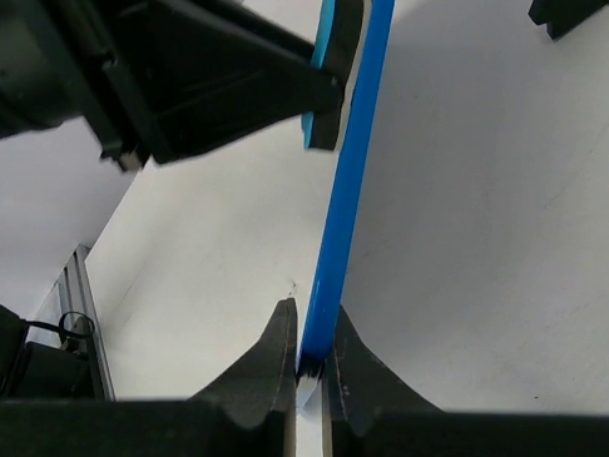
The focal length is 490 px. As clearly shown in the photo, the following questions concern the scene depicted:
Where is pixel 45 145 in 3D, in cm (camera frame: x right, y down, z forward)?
(-37.1, -11.8, 71.4)

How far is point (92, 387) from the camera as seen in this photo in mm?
492

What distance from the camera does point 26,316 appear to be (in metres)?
0.791

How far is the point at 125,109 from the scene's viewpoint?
199 millimetres

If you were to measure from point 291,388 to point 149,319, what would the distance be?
43.0 centimetres

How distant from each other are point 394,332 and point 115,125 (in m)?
0.169

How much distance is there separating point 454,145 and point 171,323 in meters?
0.298

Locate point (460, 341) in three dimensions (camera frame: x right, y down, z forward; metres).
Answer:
(0.075, 0.054, 0.229)

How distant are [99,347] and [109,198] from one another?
31.3cm

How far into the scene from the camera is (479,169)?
0.268m

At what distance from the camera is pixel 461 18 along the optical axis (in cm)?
33.7

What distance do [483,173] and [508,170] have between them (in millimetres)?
15

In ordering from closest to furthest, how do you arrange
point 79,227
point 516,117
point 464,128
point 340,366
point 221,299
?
1. point 340,366
2. point 516,117
3. point 464,128
4. point 221,299
5. point 79,227

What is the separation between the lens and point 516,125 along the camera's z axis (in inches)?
10.32

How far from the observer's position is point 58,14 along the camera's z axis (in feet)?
0.584

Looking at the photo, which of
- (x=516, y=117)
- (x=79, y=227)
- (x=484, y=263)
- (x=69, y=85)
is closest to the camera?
(x=69, y=85)

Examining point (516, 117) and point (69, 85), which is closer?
point (69, 85)

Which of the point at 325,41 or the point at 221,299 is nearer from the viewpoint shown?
the point at 325,41

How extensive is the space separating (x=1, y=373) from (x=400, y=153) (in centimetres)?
40.7

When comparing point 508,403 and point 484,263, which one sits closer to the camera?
point 508,403

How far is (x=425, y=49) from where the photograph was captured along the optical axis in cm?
35.1

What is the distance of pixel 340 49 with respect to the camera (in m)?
0.203

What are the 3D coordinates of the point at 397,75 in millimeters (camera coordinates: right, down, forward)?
(68, -111, 361)
